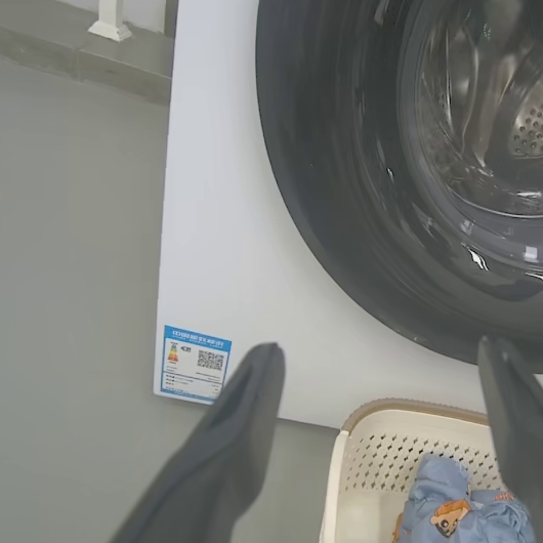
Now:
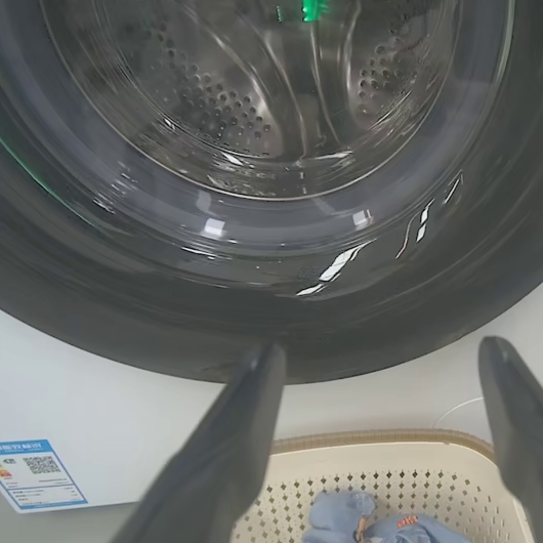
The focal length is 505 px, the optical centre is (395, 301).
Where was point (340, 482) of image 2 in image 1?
[447, 449]
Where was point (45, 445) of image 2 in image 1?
[226, 345]
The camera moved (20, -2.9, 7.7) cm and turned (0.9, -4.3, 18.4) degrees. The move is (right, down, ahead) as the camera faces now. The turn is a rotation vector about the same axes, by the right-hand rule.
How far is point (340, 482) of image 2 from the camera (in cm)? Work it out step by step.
In image 1: (447, 449)
Lens distortion: small
Without the rotation = (447, 449) rotated by (-0.9, 4.3, -18.4) degrees = (532, 429)
Disparity in x = 532 - 340 = 192 px
Pixels from centre = 532 - 395 = 137 px
Depth = (focal length * move right - pixels from centre * move ahead) / disparity = (505 * 20 - 137 * 7.7) / 192 = (10100 - 1054.9) / 192 = 9045.1 / 192 = 47.1 cm
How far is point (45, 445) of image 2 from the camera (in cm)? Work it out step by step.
In image 1: (226, 345)
Lens distortion: too large to triangulate
Estimated depth ~ 43.9 cm
